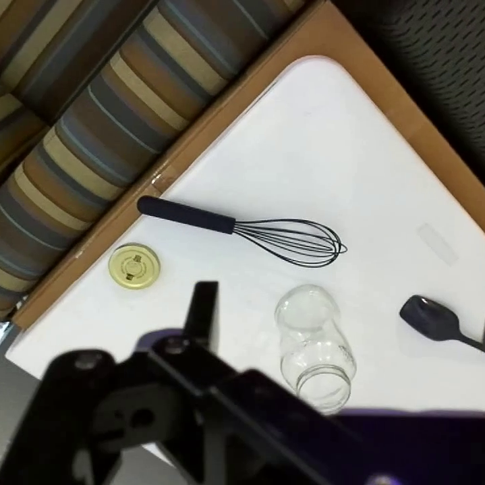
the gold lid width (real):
7.0 cm.
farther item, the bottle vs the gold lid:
The gold lid.
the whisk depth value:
61.7 cm.
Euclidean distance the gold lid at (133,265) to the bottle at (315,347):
26.7 cm.
